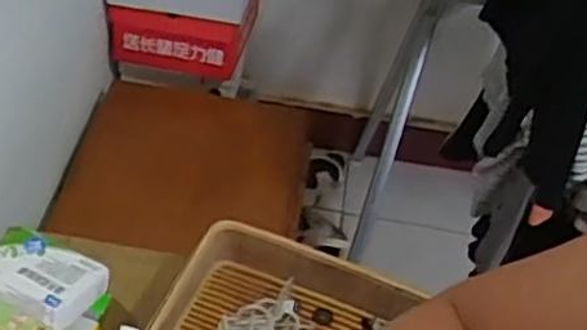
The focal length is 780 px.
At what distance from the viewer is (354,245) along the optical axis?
5.530ft

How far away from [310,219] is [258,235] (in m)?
0.834

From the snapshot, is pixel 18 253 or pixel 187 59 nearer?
pixel 18 253

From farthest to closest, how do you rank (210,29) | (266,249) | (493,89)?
(210,29)
(493,89)
(266,249)

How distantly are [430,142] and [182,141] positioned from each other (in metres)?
0.692

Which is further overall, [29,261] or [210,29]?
[210,29]

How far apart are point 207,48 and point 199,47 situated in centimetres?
1.4

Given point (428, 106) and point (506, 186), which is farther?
point (428, 106)

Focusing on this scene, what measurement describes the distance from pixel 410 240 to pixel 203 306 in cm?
92.7

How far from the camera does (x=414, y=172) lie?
6.020 feet

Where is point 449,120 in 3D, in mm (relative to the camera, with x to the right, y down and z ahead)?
(362, -103, 1844)

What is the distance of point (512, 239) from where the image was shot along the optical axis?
1.070 meters

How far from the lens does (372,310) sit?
91.0 centimetres

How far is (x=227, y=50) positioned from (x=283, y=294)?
1.965ft

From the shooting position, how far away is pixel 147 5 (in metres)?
1.302

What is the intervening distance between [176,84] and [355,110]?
1.888ft

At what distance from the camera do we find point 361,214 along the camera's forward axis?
173.0cm

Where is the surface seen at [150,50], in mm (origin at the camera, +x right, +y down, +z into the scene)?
(-253, -201, 1376)

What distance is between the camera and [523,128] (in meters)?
0.918

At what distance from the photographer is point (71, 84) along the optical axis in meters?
1.297

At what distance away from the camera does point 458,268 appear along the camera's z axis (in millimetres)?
1758

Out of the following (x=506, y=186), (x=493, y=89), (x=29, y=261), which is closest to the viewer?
(x=29, y=261)

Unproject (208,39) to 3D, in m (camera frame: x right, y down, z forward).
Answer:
(-0.147, -0.216, 1.350)
